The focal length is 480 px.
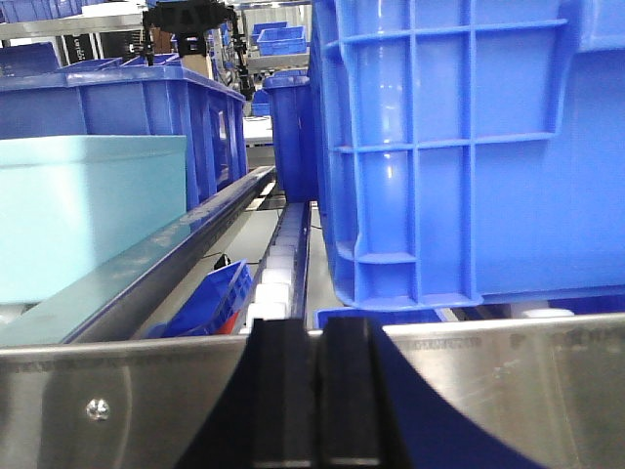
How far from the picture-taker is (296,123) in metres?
0.648

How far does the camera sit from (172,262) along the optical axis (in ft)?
1.241

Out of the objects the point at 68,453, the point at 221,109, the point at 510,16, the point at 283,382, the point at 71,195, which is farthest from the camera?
the point at 221,109

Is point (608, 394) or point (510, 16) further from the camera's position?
point (510, 16)

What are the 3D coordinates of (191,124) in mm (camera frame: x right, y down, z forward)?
(-144, -112, 577)

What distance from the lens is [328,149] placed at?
280mm

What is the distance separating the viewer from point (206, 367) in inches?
7.79

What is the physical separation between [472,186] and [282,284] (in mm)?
130

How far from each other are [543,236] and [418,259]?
7.0 centimetres

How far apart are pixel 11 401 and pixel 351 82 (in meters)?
0.213

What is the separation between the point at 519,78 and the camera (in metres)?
0.246

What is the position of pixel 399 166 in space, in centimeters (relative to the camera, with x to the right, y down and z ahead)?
(4.7, -2.8, 26.2)

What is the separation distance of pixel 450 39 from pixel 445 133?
0.046 m

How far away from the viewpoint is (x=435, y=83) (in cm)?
24.8

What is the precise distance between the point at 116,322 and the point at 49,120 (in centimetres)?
33.8

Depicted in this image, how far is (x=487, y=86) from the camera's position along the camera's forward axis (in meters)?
0.247

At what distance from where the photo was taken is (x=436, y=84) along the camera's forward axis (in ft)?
0.814

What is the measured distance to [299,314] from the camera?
0.927ft

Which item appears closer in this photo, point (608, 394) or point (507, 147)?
point (608, 394)

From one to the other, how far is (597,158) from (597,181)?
0.040ft

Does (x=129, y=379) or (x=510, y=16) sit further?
(x=510, y=16)

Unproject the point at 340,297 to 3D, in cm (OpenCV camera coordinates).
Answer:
(1.7, 4.9, 29.6)

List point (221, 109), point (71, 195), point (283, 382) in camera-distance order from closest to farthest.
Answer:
point (283, 382) → point (71, 195) → point (221, 109)
